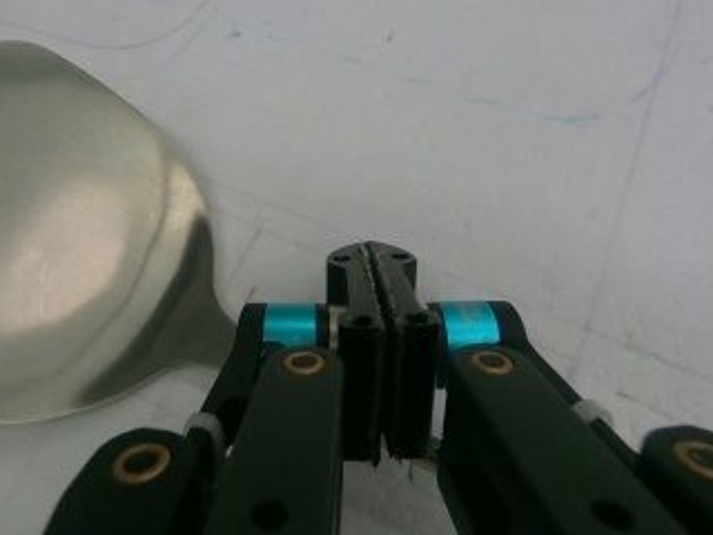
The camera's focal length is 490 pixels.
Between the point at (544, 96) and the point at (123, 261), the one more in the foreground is the point at (123, 261).
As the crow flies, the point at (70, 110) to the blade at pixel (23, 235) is 3.7cm.
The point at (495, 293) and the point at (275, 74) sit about 8.7cm from each other.
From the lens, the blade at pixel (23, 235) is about 11.6cm away.
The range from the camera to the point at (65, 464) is 10.0cm.
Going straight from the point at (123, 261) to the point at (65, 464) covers 4.7cm.
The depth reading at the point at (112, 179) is 12.2cm.
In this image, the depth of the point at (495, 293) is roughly 11.6cm.
